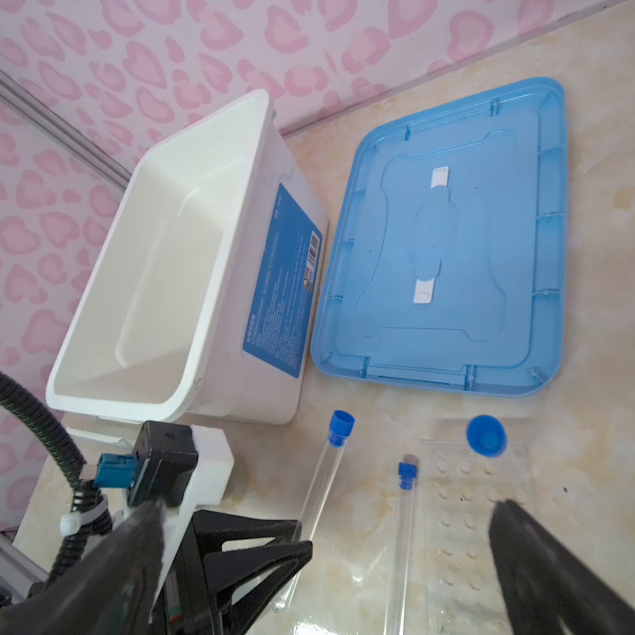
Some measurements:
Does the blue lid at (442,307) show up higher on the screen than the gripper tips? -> Yes
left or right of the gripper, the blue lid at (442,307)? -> Right
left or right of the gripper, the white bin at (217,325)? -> Left
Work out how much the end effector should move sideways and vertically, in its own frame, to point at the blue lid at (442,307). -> Right 0.121 m, down 0.065 m
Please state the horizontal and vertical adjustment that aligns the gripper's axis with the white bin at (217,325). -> Left 0.082 m, down 0.043 m
